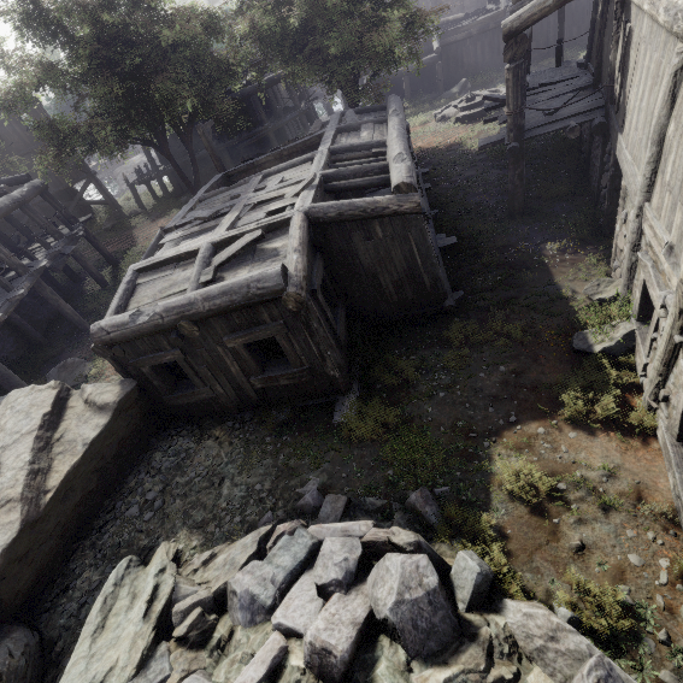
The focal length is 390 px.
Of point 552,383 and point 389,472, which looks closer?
point 389,472

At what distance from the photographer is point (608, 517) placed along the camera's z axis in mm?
5114

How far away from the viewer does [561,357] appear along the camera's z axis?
292 inches

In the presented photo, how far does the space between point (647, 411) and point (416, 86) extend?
102 feet

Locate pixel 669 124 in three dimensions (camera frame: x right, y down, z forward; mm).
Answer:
(4553, -3019, 5539)

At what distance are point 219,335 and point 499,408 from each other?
538cm

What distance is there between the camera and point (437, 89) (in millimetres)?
27659

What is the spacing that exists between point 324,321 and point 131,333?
383 centimetres

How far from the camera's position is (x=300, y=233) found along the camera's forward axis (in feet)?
25.0

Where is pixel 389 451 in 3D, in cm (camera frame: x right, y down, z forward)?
(82, 188, 665)

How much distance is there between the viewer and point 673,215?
17.8ft

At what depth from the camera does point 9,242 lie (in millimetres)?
16880

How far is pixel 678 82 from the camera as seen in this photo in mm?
5248

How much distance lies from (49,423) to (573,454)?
9.56 metres

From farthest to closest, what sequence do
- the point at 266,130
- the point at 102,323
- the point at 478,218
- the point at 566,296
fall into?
the point at 266,130 > the point at 478,218 > the point at 566,296 > the point at 102,323

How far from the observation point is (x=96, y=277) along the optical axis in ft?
60.3

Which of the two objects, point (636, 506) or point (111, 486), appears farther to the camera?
point (111, 486)

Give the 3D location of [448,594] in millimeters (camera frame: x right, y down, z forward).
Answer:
(1289, 3056, 4689)

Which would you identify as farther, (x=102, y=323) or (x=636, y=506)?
(x=102, y=323)

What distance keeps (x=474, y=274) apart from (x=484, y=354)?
315cm

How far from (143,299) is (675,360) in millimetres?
9463

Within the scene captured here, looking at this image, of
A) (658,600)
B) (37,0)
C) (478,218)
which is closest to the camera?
(658,600)

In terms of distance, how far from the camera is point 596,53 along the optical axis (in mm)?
10651
